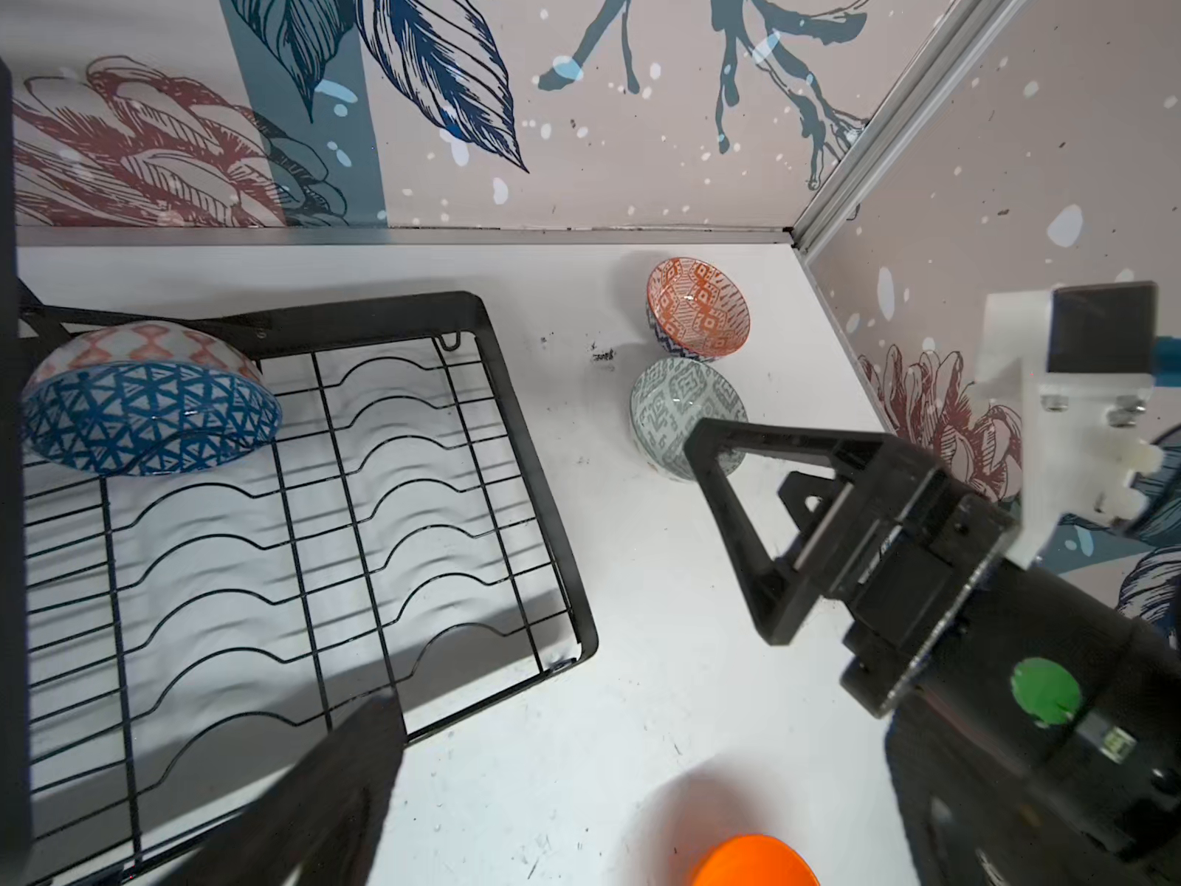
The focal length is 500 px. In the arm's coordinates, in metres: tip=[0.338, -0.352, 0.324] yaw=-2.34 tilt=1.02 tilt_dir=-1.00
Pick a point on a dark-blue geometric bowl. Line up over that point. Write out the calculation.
Dark-blue geometric bowl: at (150, 415)
Spot straight below the gripper: (482, 730)
Offset right in the picture ≈ -0.211 m
Offset up in the picture ≈ 0.146 m
Picture right, in the arm's axes = (cos(yaw), sin(yaw)) = (cos(-2.34), sin(-2.34)) = (-0.696, -0.718)
Picture up, in the arm's axes = (-sin(yaw), cos(yaw)) = (0.718, -0.696)
Move = offset right · picture right + offset up · picture up = -0.211 · (-0.696, -0.718) + 0.146 · (0.718, -0.696) = (0.252, 0.050) m
Target = tip + move = (0.338, -0.352) + (0.252, 0.050) = (0.590, -0.302) m
Length of the move = √(0.252² + 0.050²) = 0.257 m
Lined up already (within 0.02 m)? 0.257 ≥ 0.02, so no
